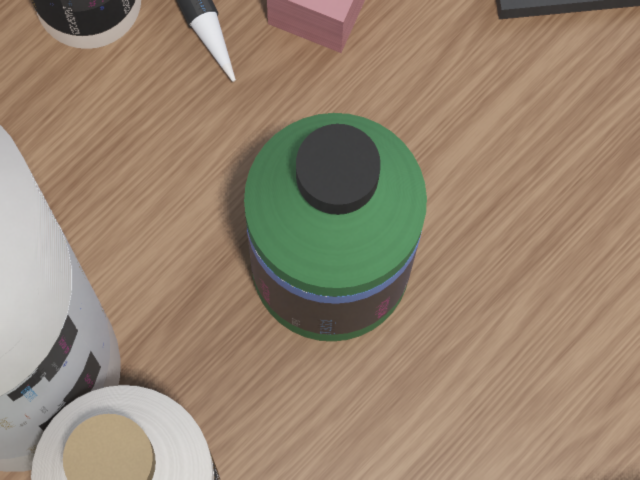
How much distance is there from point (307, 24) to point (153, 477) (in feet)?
0.81

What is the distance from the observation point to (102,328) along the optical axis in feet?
2.09

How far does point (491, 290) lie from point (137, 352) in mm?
156

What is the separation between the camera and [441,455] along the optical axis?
27.27 inches

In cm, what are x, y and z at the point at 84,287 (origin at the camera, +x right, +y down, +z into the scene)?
(-8.5, 1.7, 58.9)

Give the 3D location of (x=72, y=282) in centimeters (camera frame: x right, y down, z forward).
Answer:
(-8.4, 1.4, 55.3)

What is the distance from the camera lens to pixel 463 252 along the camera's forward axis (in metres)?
0.72

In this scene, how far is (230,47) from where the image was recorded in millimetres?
740

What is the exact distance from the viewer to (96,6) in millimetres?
698

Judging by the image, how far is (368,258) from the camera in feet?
1.98

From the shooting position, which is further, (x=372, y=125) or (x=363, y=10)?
(x=363, y=10)

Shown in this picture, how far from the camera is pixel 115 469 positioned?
0.54 meters

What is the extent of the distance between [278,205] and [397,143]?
0.178 feet

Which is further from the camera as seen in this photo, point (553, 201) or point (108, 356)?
point (553, 201)

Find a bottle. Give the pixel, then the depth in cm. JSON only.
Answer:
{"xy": [333, 224], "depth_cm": 59.1}

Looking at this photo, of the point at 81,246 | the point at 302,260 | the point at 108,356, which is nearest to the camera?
the point at 302,260

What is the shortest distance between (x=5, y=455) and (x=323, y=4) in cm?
23.4

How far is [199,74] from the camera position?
73.6 cm
